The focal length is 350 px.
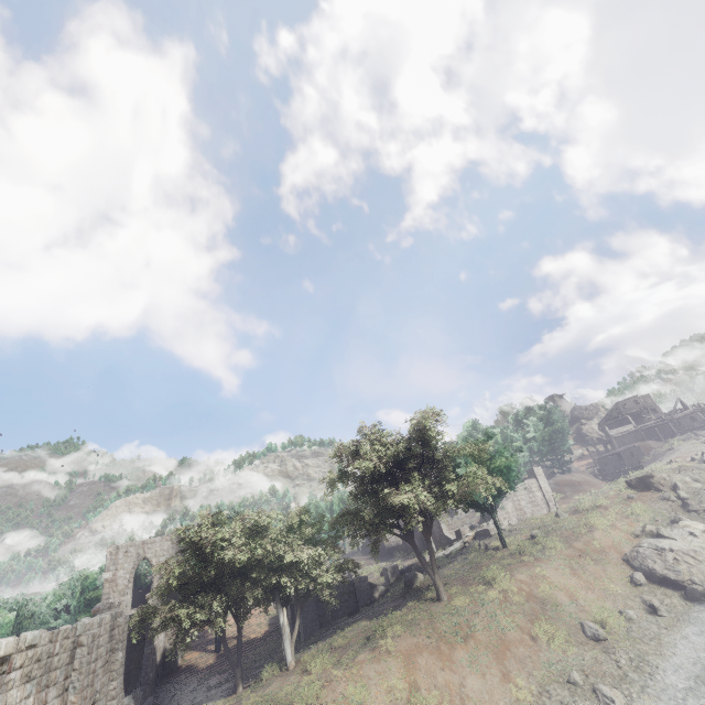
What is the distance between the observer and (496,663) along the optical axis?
17.0 meters

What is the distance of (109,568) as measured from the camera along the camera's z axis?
31281 mm

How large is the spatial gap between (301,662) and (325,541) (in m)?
6.23

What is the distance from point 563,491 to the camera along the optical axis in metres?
46.7

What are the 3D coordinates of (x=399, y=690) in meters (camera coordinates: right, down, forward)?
(2.10, 15.15, 15.82)

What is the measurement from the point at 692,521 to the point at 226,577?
33715 mm

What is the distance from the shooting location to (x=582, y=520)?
29250mm

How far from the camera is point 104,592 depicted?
99.7ft

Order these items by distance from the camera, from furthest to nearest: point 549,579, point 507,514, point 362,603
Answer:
point 507,514
point 362,603
point 549,579

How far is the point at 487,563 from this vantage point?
87.2 ft

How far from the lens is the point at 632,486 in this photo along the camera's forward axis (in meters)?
32.6

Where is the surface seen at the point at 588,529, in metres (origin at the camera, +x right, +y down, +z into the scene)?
(18.96, 14.18, 28.28)

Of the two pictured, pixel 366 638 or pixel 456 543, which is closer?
pixel 366 638

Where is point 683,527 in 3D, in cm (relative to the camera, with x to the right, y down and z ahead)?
(2437, 1285, 2595)

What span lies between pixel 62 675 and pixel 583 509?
37.6 meters

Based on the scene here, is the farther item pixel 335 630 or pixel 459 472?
pixel 459 472

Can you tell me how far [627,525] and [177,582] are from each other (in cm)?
3341

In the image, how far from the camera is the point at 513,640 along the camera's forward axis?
60.1 ft

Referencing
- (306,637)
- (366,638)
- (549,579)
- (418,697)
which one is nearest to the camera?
(418,697)

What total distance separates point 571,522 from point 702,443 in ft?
106

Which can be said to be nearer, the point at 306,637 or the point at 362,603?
the point at 306,637

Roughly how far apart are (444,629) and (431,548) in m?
5.00

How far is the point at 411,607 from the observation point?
22.6 m
